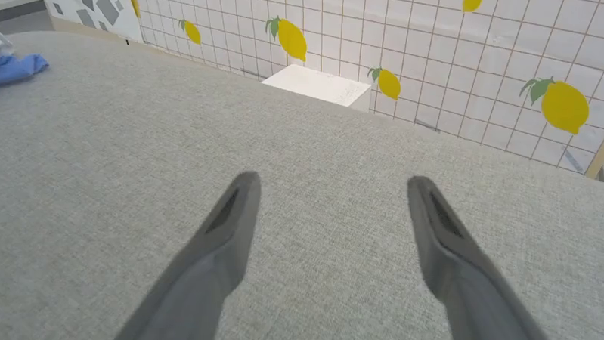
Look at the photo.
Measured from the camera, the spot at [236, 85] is 33 centimeters away.
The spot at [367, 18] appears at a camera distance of 74 centimeters.
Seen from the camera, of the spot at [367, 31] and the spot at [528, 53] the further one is the spot at [367, 31].
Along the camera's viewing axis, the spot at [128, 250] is 18 centimeters out.
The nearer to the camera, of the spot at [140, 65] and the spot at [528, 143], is the spot at [140, 65].
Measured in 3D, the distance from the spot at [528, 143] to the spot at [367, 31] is 39 centimeters.
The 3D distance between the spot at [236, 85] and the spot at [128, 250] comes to 19 centimeters.
